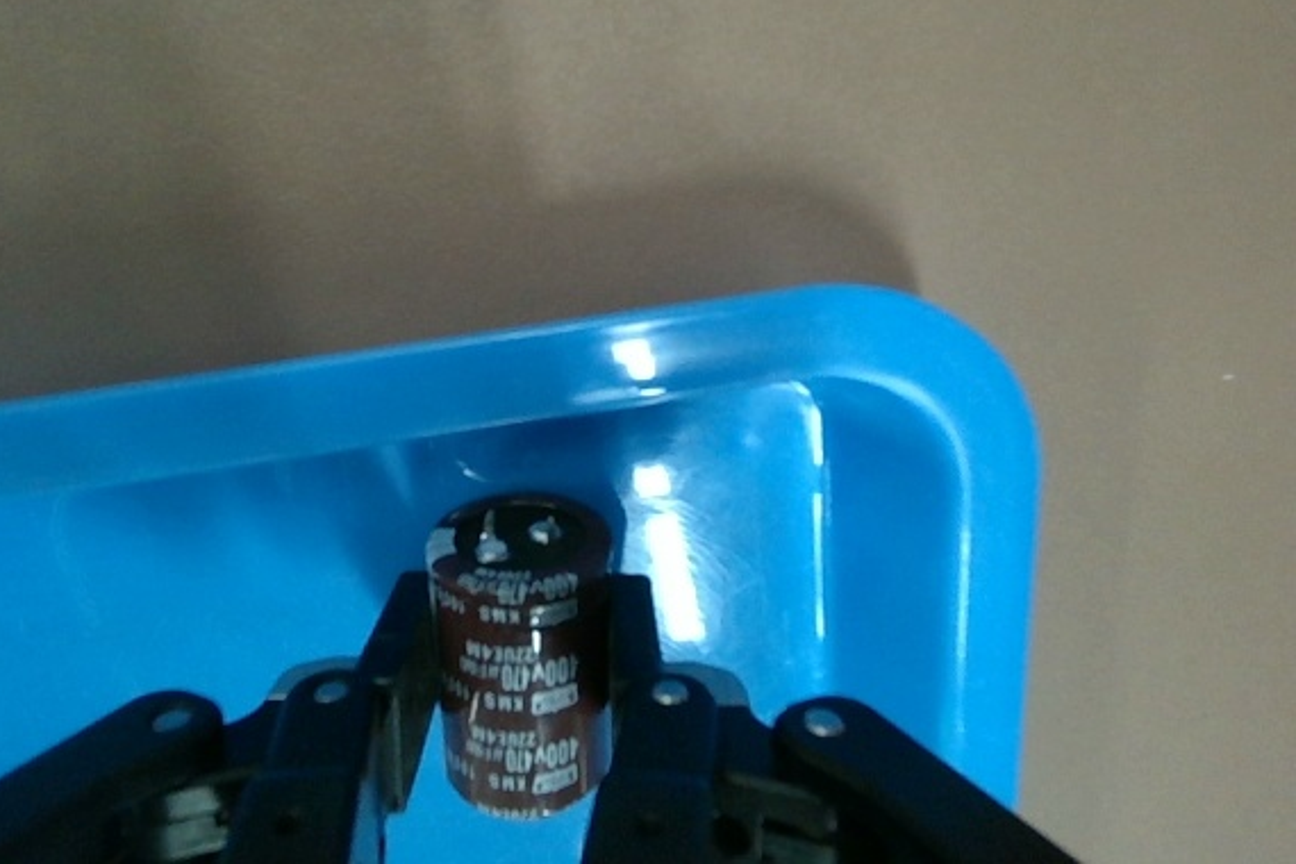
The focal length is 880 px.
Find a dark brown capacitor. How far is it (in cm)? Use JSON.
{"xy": [517, 649], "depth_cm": 13.4}
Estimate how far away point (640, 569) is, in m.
0.166
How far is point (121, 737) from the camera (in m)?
0.107
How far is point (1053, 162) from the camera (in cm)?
15.3
